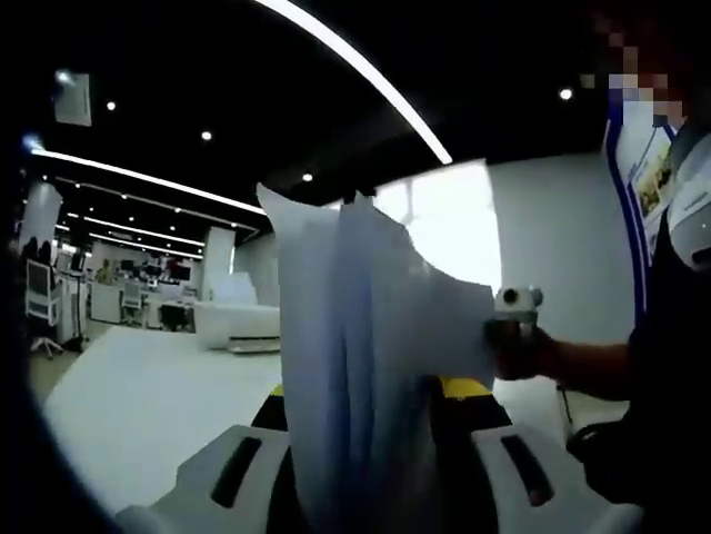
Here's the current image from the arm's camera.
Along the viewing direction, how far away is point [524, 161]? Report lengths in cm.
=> 222.8 cm
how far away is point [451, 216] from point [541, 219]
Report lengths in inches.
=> 43.9 in
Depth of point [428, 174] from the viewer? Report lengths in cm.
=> 302.9 cm
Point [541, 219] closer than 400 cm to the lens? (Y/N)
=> Y
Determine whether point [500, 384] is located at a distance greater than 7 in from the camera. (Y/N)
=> Y
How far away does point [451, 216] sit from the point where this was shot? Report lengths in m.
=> 2.739 m
